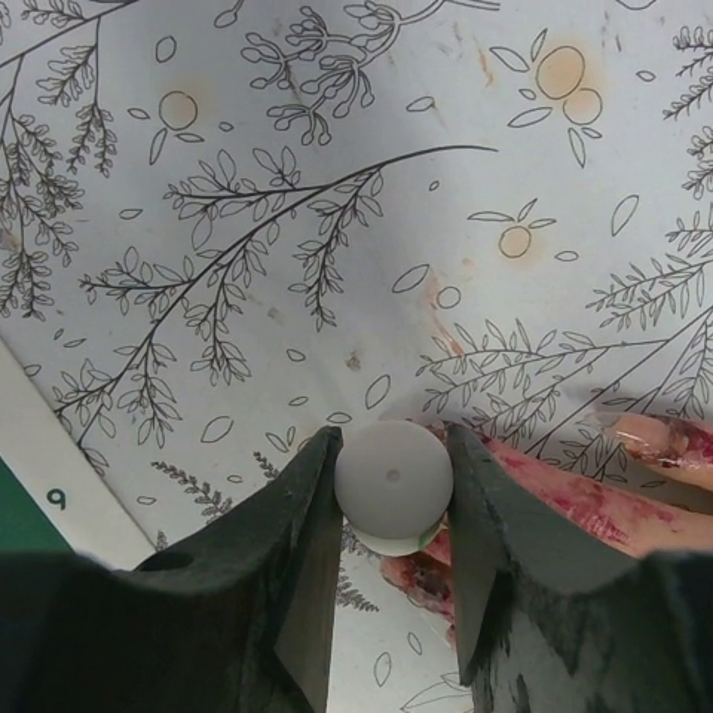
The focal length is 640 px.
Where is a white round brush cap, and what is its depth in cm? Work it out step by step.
Position in the image: (395, 483)
Opposite edges: (385, 421), (404, 554)
Apparent size = sqrt((404 - 385)**2 + (554 - 421)**2) = 134 px
Physical size ~ 2.6 cm
Distance = focal length * physical size / apparent size = 640 * 2.6 / 134 = 12.4 cm
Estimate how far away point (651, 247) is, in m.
0.170
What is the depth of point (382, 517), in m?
0.122
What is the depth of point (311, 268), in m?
0.166
